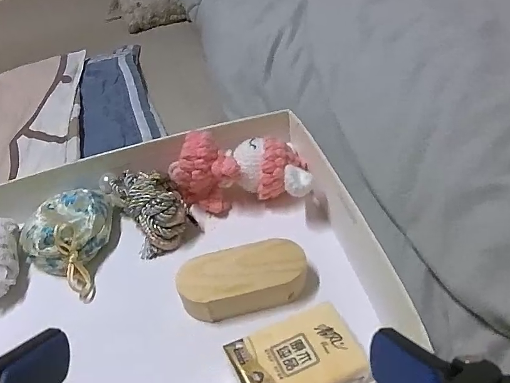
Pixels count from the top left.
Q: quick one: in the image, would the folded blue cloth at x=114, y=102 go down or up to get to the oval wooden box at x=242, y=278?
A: down
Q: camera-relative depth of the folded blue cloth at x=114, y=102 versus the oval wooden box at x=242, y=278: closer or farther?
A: farther
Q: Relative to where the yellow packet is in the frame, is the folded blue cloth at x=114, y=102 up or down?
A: up
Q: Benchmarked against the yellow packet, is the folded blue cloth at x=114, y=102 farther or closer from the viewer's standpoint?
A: farther
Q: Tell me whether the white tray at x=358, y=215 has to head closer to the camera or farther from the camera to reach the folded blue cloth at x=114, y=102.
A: farther
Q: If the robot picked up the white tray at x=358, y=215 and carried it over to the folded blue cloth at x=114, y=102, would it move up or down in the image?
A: up
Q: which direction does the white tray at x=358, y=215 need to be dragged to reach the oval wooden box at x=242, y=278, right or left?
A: left
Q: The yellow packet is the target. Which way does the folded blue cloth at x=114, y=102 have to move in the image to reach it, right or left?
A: right
